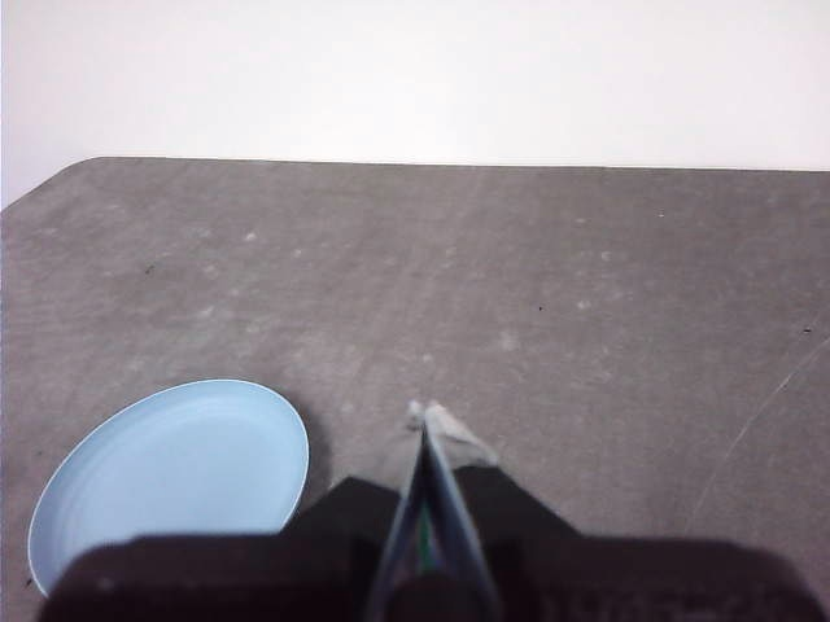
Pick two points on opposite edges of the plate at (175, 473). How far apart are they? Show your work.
Real size ~ 20.4 cm
Opposite edges: (34, 512), (306, 436)
Apparent size = sqrt((306 - 34)**2 + (512 - 436)**2) = 282 px
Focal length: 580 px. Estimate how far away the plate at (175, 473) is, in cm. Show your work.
Depth = focal length * real size / apparent size = 580 * 20.4 / 282 = 42.0 cm
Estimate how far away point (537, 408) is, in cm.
47.4
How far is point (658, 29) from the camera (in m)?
0.653
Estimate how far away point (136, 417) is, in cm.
49.5
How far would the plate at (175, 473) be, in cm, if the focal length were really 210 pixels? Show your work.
Depth = focal length * real size / apparent size = 210 * 20.4 / 282 = 15.2 cm
